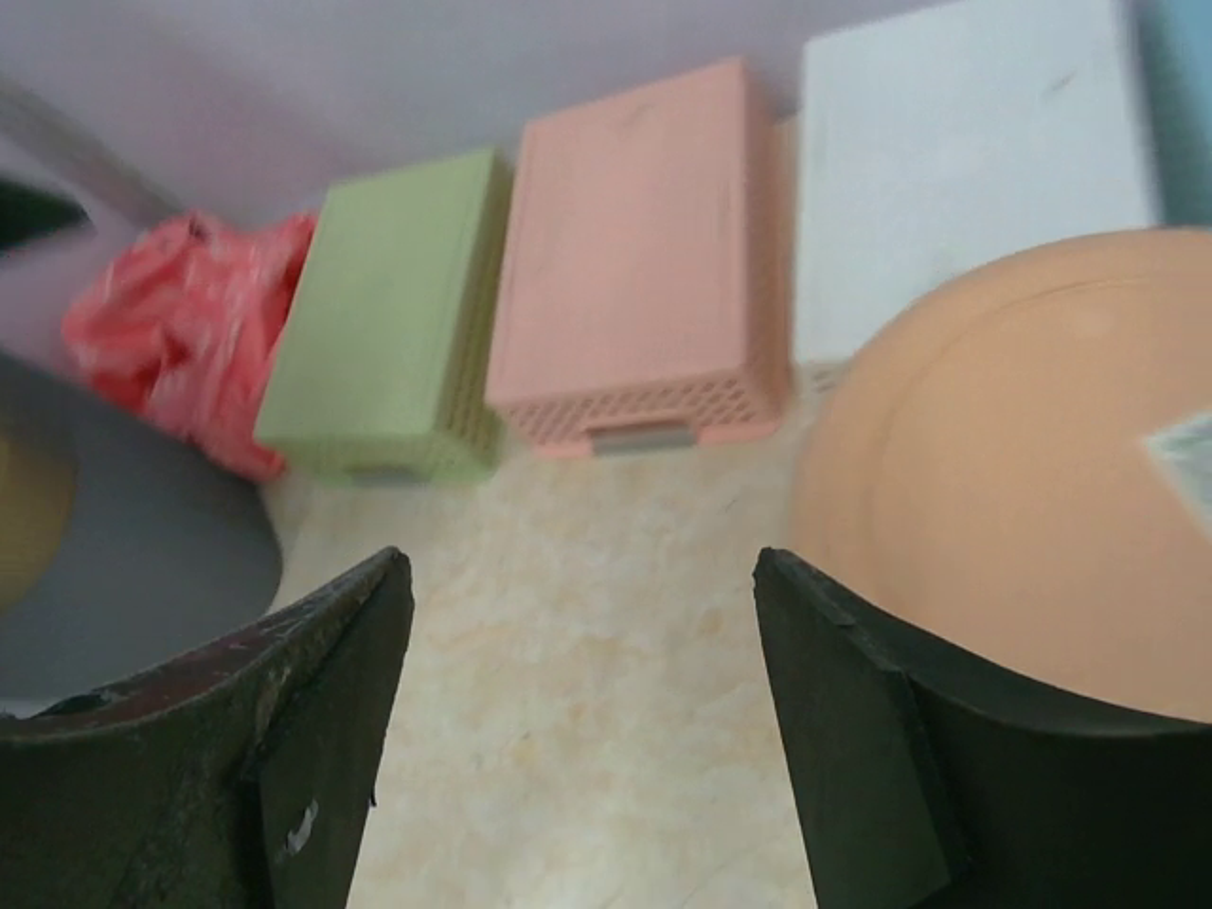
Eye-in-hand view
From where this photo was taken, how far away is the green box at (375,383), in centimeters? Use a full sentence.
The camera is separated from the green box at (375,383) by 58.7 centimeters.
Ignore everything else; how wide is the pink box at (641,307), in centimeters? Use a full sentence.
To fit around the pink box at (641,307), the fingers should spread 20.0 centimeters.
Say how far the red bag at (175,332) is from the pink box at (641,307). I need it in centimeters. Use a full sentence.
The estimated distance from the pink box at (641,307) to the red bag at (175,332) is 52.4 centimeters.
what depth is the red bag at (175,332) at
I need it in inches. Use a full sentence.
The red bag at (175,332) sits 29.5 inches from the camera.
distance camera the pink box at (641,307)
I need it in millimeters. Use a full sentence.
Relative to the camera, the pink box at (641,307) sits at a depth of 505 millimeters.
